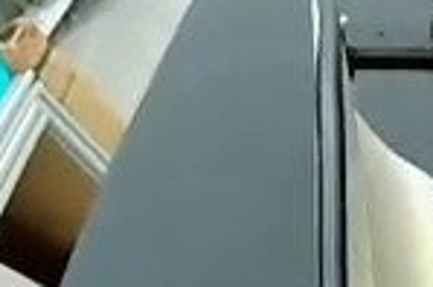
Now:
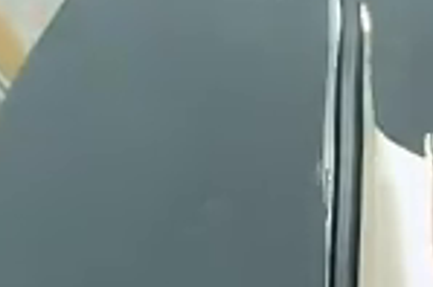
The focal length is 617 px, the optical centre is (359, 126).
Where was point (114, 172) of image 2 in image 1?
[207, 244]
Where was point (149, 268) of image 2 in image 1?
out of view
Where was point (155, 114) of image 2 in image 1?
[240, 190]
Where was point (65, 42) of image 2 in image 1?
[155, 124]
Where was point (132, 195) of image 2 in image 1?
[223, 264]
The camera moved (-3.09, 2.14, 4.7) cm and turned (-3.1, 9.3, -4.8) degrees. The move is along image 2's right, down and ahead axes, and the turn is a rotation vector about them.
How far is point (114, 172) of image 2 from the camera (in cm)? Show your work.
In image 1: (207, 244)
Lens distortion: too large to triangulate
Estimated depth ≈ 37.4 cm
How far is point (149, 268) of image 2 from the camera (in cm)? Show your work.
In image 1: out of view, so can't triangulate
Estimated depth ≈ 31.7 cm
